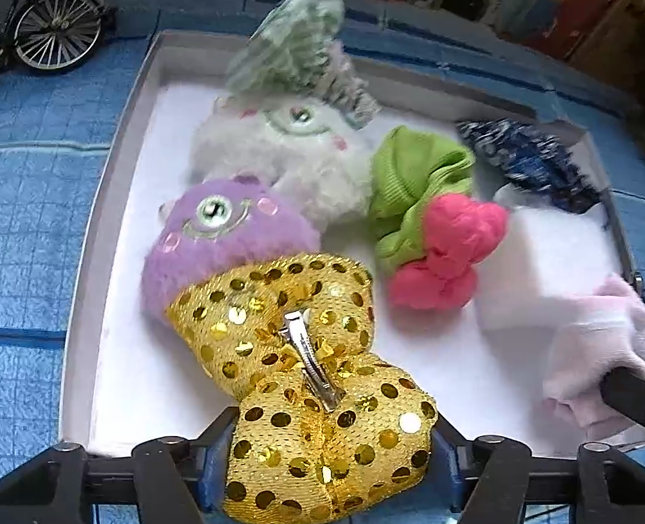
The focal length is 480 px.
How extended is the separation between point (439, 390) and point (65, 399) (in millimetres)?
169

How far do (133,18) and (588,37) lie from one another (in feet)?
1.339

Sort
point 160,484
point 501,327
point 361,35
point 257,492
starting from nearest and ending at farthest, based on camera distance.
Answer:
point 160,484
point 257,492
point 501,327
point 361,35

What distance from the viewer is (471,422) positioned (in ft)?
0.727

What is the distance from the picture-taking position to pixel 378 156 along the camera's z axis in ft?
0.757

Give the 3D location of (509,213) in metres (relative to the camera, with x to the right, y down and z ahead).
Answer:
(0.093, -0.025, 0.228)

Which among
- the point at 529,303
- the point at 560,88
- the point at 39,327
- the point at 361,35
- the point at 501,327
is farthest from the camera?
the point at 560,88

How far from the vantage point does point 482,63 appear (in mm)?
365

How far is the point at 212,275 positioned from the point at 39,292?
0.088 metres

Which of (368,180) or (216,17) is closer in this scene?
(368,180)

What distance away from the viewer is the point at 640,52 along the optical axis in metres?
0.349

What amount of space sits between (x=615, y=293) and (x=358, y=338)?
0.138m

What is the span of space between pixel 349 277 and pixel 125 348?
0.337 feet

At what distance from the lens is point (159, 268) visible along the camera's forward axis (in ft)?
0.627

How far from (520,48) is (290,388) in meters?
0.399

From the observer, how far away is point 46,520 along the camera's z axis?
58 mm

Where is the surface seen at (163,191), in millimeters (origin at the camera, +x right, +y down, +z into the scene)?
(-81, -37, 236)

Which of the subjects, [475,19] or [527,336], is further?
[475,19]

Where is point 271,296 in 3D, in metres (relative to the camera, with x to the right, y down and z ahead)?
(-0.020, 0.013, 0.184)

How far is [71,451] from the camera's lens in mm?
86

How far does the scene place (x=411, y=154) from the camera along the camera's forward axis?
219 mm

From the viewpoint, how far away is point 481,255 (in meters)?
0.206

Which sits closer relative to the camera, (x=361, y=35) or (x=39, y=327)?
(x=39, y=327)
